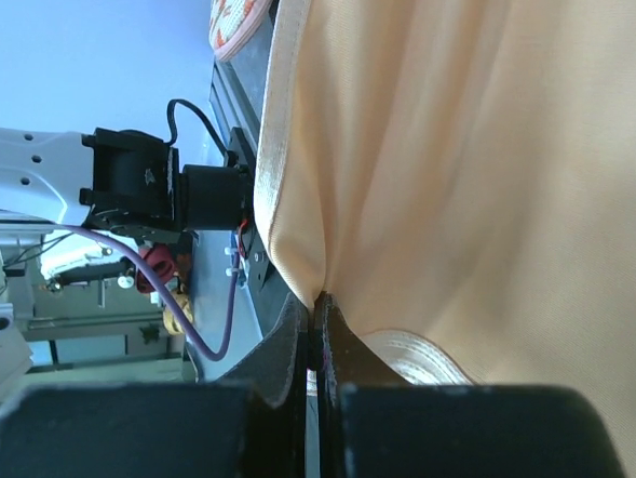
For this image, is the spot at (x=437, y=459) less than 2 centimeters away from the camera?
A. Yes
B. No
B
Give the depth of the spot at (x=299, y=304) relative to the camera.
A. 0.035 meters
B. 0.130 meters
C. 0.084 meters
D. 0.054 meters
B
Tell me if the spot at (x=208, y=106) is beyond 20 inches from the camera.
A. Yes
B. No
A
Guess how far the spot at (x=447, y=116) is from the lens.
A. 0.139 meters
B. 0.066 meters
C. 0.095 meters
A
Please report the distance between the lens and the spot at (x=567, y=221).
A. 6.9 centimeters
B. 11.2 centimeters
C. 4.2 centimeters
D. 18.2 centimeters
B
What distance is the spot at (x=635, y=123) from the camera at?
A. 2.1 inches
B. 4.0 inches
B
